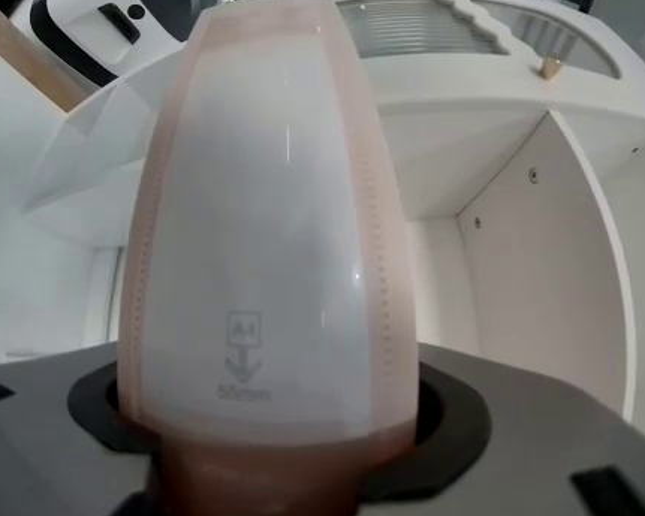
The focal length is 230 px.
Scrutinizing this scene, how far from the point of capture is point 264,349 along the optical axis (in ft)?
0.227

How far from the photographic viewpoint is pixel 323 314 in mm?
74

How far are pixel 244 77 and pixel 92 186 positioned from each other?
0.826 ft

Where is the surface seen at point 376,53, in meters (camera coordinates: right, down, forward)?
(0.053, -0.164, 0.144)

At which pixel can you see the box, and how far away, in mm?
[265,210], 76 mm

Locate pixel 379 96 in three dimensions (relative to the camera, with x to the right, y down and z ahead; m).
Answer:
(0.044, -0.109, 0.134)

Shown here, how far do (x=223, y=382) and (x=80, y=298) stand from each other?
22.55 inches

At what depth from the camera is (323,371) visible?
7.1cm

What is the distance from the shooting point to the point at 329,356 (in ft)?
0.237

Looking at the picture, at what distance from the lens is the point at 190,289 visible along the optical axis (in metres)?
0.068

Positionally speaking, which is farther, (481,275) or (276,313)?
(481,275)

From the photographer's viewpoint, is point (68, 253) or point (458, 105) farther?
point (68, 253)

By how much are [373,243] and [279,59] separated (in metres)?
0.098

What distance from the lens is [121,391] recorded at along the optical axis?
0.057 metres

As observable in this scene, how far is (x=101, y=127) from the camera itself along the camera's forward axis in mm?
219

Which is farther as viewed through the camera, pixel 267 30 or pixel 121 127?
pixel 121 127

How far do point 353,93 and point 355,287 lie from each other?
84mm

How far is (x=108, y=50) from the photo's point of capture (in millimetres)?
279
